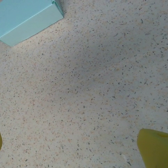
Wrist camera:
Prompt: Test item: indicate whether the folded box at [26, 17] is located left or right of the gripper.
Response: Left.

Prompt: Tell me whether the jaws would still fall short of the folded box at [26, 17] once pushed 60 cm along their axis. Return a boolean.
Response: False

Prompt: vertical offset of the folded box at [26, 17] from the tool axis in the gripper frame? [cm]
Response: Up: 7.3 cm.

